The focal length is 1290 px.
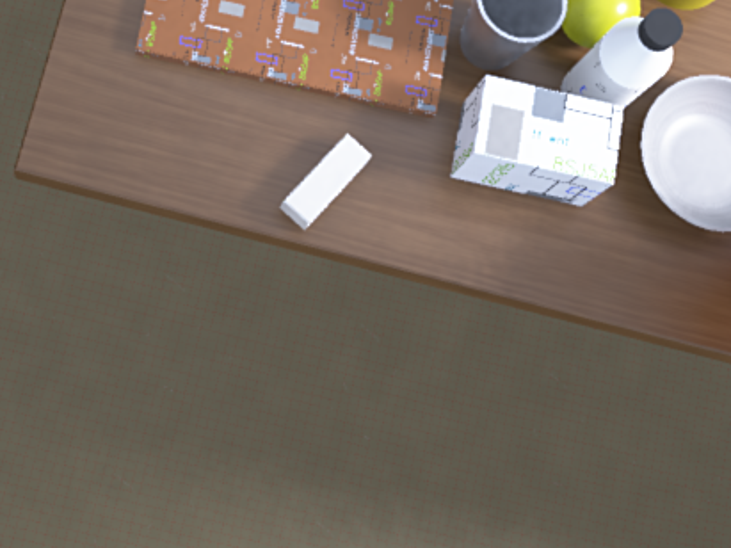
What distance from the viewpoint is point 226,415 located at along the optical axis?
1928 mm

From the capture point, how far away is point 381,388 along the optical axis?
1983mm

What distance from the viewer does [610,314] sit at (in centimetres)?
106.8

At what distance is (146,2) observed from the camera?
3.383 feet

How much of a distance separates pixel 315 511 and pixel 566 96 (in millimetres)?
1056

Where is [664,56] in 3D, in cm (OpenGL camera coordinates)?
(22.6, 16.5, -98.5)

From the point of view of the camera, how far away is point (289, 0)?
41.56 inches

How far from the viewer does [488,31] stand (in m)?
1.01

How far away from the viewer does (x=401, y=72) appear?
41.82 inches

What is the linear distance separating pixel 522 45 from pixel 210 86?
0.823ft

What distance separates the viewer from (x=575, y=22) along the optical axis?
106.6 centimetres

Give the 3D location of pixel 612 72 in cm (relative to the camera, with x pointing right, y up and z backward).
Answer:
(19.1, 15.6, -100.5)

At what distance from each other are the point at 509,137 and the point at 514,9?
13.7 centimetres

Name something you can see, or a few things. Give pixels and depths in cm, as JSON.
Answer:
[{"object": "ball", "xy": [598, 4], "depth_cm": 105.3}, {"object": "block", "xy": [326, 182], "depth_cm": 101.7}, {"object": "cup", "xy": [514, 9], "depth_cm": 108.0}, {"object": "bottle", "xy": [626, 59], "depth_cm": 98.9}]
